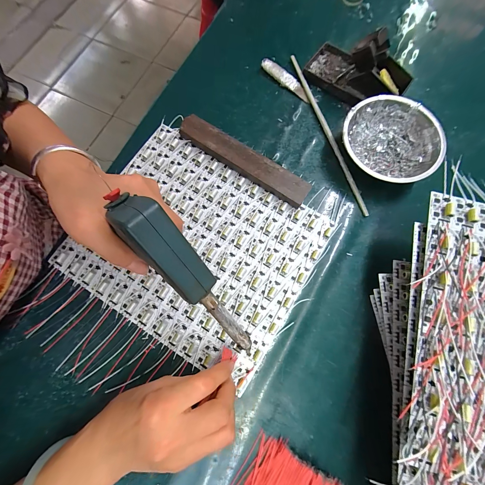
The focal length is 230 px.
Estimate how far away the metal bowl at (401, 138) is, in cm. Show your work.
Opposite edges: (341, 137), (446, 138)
Physical size across the view ≈ 14.1 cm
Size in pixels = √((446 - 341)² + (138 - 137)²) = 105 px
Distance = focal length × physical size / size in pixels = 230 × 14.1 / 105 = 30.9 cm
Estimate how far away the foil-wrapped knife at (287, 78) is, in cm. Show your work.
Opposite edges: (260, 64), (309, 101)
Physical size across the view ≈ 9.4 cm
Size in pixels = √((309 - 260)² + (101 - 64)²) = 61 px
Distance = focal length × physical size / size in pixels = 230 × 9.4 / 61 = 35.4 cm
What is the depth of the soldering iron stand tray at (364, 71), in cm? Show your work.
Opposite edges: (303, 68), (412, 79)
Physical size across the view ≈ 15.6 cm
Size in pixels = √((412 - 303)² + (79 - 68)²) = 110 px
Distance = focal length × physical size / size in pixels = 230 × 15.6 / 110 = 32.6 cm
